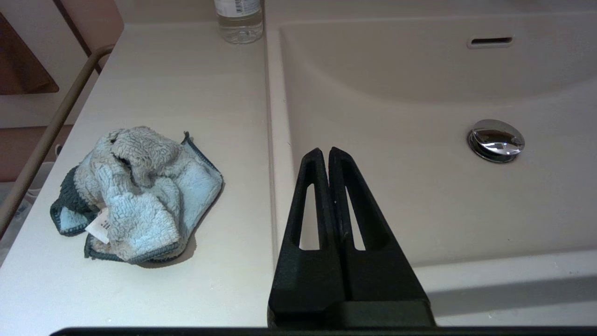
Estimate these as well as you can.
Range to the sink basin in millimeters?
338 millimeters.

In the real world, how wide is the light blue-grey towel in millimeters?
143 millimeters.

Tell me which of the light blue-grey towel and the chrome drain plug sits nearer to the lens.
The light blue-grey towel.

